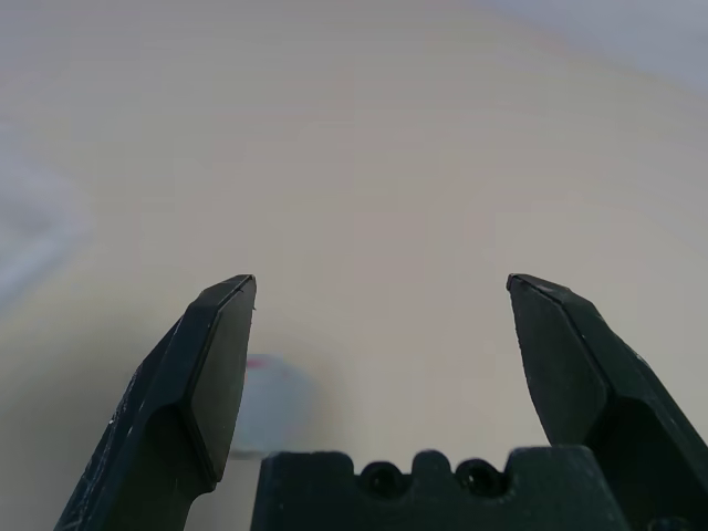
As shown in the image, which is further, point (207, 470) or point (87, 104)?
point (87, 104)

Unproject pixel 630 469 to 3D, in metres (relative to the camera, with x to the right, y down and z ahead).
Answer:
(0.050, 0.036, 0.077)

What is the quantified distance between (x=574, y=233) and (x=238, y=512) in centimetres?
31.5

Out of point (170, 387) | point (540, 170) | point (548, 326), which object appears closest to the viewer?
point (170, 387)

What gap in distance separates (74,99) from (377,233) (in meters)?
0.273

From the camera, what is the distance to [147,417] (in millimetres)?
72

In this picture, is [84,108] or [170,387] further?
[84,108]

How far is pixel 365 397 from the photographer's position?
211mm

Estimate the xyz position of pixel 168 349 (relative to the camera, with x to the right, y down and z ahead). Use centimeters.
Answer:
(-3.6, 1.7, 8.6)

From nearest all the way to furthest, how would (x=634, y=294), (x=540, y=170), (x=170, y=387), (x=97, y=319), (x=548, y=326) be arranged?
(x=170, y=387)
(x=548, y=326)
(x=97, y=319)
(x=634, y=294)
(x=540, y=170)

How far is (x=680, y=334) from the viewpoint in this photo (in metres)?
0.291

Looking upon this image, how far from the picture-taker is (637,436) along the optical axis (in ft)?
0.246

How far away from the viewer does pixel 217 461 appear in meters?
0.088

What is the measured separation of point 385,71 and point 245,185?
0.958 ft

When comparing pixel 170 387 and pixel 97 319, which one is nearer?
pixel 170 387

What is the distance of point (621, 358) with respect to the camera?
8.3cm

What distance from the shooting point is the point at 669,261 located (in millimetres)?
350

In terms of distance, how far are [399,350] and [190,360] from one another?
0.543 feet

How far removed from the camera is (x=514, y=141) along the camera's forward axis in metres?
0.450

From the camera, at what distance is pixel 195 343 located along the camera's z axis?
8.8 cm

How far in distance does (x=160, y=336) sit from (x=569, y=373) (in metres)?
0.187

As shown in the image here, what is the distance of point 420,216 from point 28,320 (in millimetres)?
248

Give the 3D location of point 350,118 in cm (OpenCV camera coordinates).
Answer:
(0.2, -13.9, 41.5)
